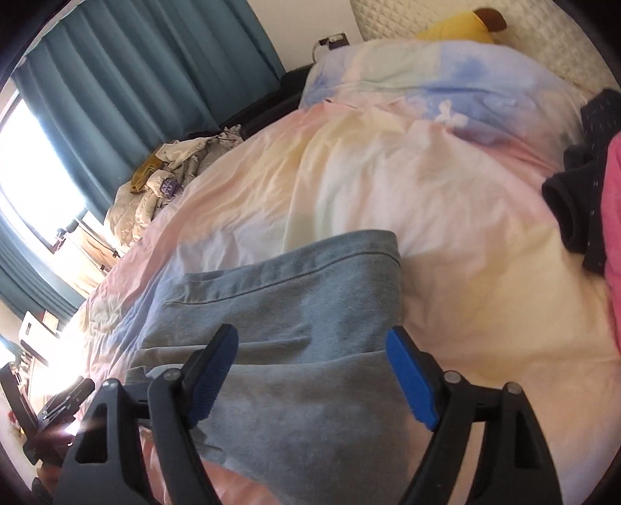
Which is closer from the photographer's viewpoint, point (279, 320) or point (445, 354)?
point (445, 354)

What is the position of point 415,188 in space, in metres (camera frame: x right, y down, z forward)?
(0.135, -0.097, 0.273)

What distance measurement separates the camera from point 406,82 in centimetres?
39.2

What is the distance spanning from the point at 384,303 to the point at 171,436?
178mm

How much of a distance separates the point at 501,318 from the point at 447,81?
42.1 centimetres

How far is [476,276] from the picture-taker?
19.4 centimetres

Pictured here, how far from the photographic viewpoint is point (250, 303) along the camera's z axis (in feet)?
0.840

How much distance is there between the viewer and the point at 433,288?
8.41 inches

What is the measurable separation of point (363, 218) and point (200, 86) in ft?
5.558

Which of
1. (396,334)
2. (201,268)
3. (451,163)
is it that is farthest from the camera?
(201,268)

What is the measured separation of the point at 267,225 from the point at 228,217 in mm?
126

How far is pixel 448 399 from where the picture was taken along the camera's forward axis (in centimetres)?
6.1

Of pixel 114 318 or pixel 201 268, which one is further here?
pixel 114 318

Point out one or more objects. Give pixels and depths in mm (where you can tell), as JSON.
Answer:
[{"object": "dark dotted garment", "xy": [582, 186]}, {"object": "jeans", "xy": [295, 310], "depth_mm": 234}, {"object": "pink garment", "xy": [613, 217]}]

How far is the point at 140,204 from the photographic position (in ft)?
3.429

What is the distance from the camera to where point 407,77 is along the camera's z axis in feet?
1.261

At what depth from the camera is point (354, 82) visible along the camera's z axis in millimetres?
555

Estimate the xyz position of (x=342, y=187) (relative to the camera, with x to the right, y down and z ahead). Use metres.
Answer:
(0.049, -0.115, 0.346)
